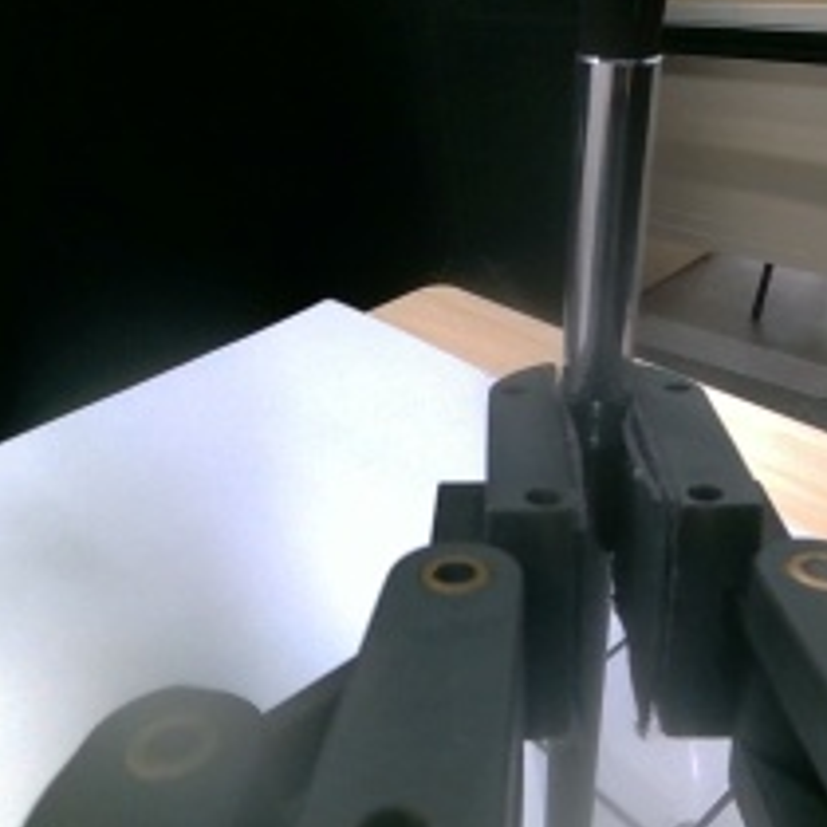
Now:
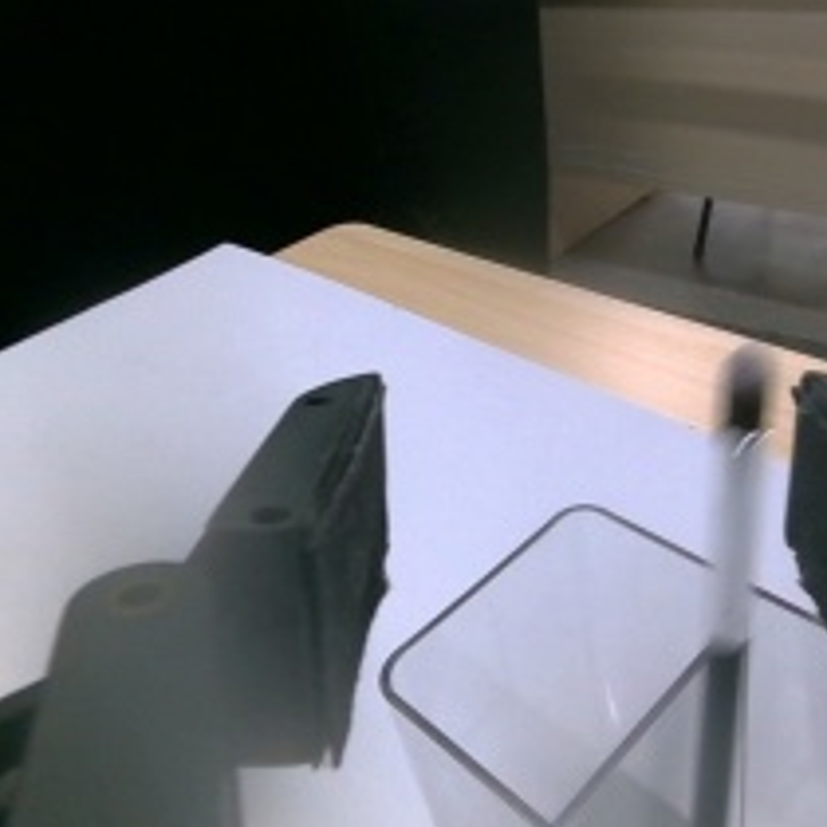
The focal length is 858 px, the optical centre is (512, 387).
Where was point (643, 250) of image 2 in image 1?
[701, 308]
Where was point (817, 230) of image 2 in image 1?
out of view
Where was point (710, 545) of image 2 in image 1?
hidden
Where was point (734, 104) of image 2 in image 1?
[801, 175]
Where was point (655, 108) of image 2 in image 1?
[723, 174]
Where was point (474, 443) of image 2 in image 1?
hidden
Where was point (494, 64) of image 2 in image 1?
[572, 128]
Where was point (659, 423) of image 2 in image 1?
hidden
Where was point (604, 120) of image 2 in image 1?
[672, 181]
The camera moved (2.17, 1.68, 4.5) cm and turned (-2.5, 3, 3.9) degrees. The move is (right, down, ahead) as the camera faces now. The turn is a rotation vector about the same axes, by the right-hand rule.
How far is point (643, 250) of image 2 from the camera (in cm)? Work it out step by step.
Match in image 1: (701, 308)
Lens distortion: small
Without the rotation = (701, 308) rotated by (2.5, -3, -3.9) degrees = (648, 260)
Disparity in y = 260 - 250 = 10 px
Pixels from centre = 260 - 387 = -127 px
Depth = (focal length × move down - pixels from centre × move ahead) / disparity = (858 × 1.68 - (-127) × 4.5) / 10 = (1441.44 - (-571.5)) / 10 = 2012.94 / 10 = 201.3 cm
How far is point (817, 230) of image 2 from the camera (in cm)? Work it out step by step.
Match in image 1: out of view, so can't triangulate
Depth ≈ 197.4 cm
